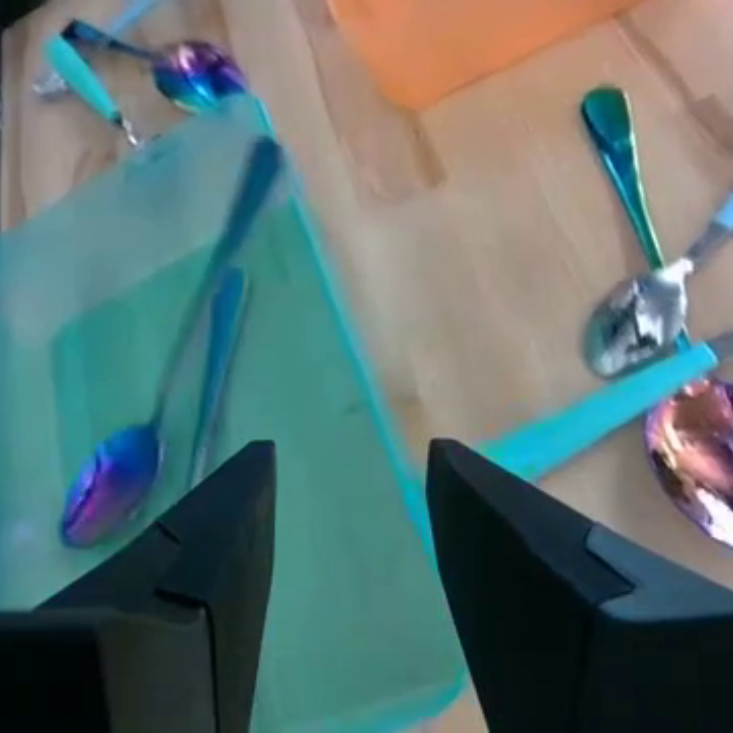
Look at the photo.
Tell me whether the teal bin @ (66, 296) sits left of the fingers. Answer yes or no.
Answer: Yes
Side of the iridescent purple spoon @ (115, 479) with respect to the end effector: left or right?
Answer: That's left.
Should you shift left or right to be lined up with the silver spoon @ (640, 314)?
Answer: Right, that's it.
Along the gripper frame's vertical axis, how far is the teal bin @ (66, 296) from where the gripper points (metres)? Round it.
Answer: The up/down offset of the teal bin @ (66, 296) from the tool axis, in gripper coordinates, is 0.04 metres down.
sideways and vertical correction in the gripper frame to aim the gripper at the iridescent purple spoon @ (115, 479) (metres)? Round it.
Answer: Move the gripper 0.10 metres left and 0.10 metres down.
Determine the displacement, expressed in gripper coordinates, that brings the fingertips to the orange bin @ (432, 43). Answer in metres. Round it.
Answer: In the gripper frame, the offset from the fingertips to the orange bin @ (432, 43) is 0.05 metres right, 0.09 metres up and 0.23 metres forward.
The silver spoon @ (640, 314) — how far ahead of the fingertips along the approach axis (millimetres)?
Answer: Estimated 142 millimetres.
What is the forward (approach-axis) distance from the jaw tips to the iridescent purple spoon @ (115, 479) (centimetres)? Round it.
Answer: Around 16 centimetres to go.
